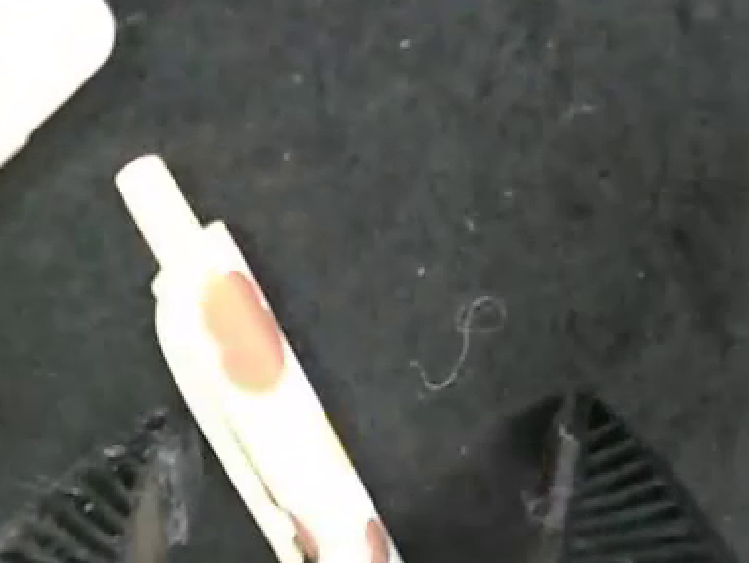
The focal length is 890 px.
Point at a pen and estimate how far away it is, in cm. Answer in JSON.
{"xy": [234, 365], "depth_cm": 11.6}
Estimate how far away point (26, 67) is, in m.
0.100
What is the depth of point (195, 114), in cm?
10.5
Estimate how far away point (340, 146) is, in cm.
10.8
